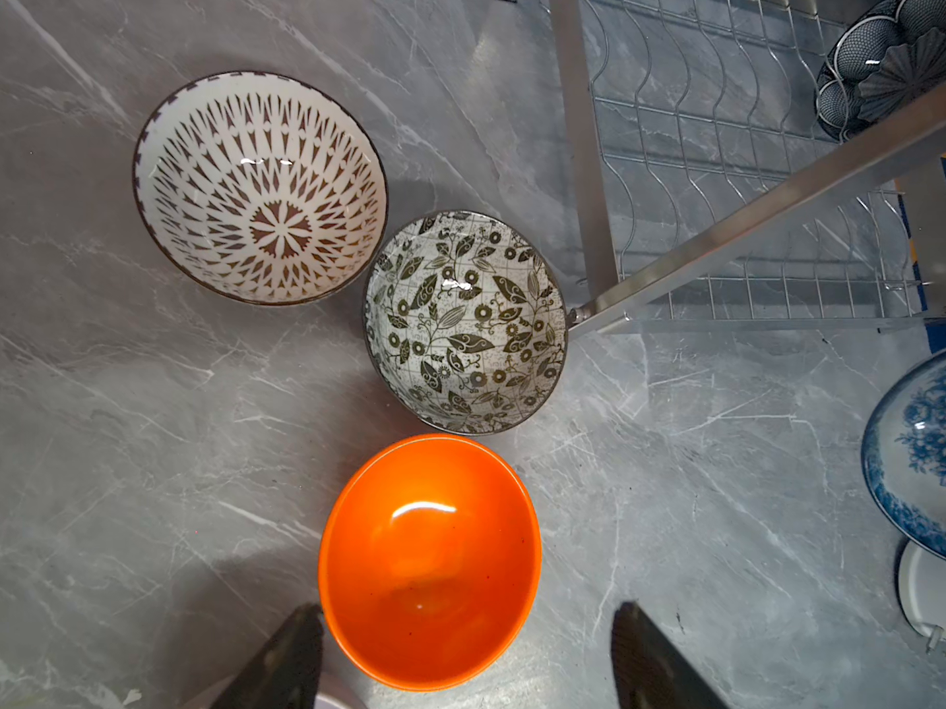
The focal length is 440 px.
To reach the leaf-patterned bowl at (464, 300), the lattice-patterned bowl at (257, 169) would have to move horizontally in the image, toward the right.
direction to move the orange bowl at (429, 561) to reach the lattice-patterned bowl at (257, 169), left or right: left
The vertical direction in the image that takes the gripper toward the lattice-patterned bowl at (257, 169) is up.
